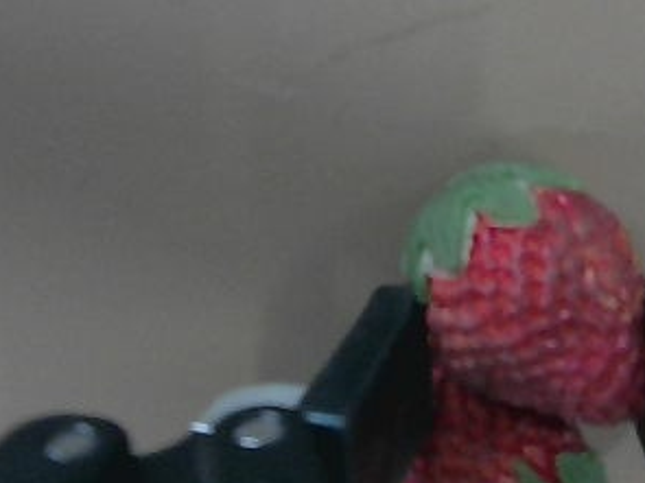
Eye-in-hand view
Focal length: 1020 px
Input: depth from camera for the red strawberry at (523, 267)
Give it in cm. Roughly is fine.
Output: 13 centimetres
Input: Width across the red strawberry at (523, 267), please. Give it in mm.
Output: 30 millimetres
